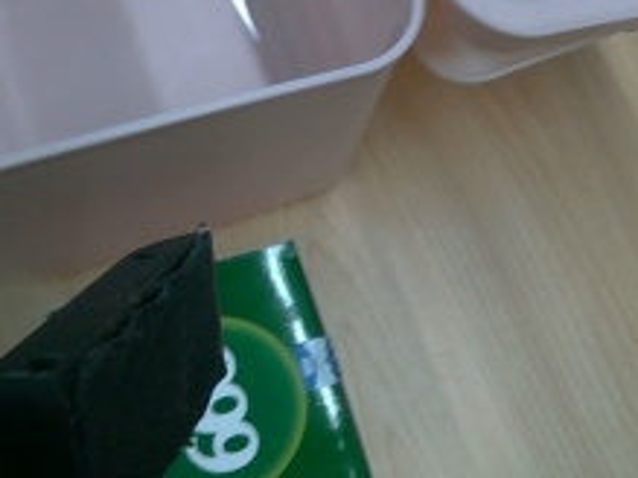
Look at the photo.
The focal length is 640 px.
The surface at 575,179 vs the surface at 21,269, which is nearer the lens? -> surface at 21,269
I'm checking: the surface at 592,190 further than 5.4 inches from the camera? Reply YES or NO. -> YES.
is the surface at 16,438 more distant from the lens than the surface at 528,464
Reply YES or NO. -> NO.
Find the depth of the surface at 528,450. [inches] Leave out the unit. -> 10.9
